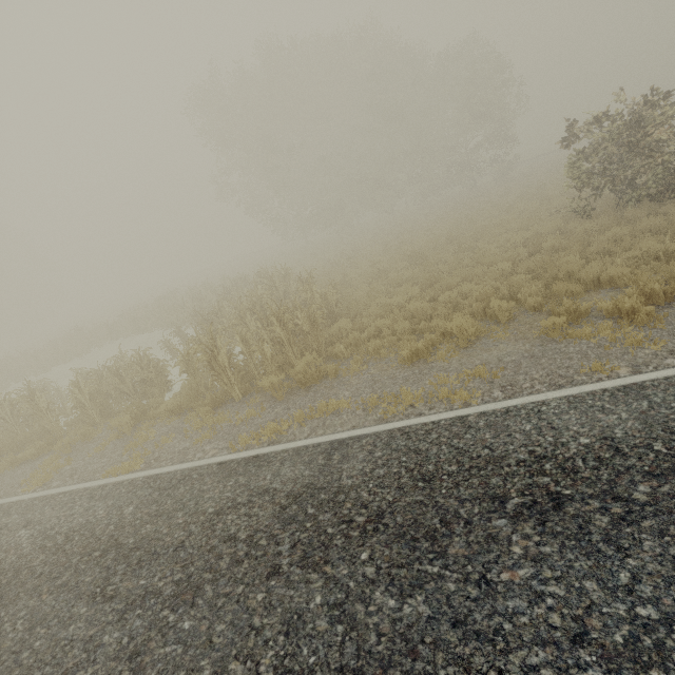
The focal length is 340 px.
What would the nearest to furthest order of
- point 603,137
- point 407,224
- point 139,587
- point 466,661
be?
1. point 466,661
2. point 139,587
3. point 603,137
4. point 407,224

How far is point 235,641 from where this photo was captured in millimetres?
3102

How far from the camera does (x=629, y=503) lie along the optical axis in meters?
3.09

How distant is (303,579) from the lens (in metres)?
3.43

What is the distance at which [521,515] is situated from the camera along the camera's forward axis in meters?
3.31

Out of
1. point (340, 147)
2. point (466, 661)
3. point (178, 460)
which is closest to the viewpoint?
point (466, 661)

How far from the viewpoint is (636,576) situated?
2.59 meters

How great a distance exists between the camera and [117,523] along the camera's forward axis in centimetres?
526

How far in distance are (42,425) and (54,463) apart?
9.36ft

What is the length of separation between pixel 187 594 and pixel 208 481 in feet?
6.32

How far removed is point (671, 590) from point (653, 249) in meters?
8.35

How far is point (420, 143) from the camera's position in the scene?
3272 cm

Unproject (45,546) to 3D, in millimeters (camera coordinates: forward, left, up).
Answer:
(5301, 4580, -3288)

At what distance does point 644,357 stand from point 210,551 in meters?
6.70

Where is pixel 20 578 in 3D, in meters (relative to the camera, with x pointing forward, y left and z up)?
(4.81, 4.52, -3.44)

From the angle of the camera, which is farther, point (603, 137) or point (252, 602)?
point (603, 137)

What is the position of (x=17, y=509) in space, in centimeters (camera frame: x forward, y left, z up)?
(672, 638, -343)

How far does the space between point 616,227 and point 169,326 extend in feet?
76.2

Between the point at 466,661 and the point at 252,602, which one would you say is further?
the point at 252,602

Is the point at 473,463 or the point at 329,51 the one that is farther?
the point at 329,51
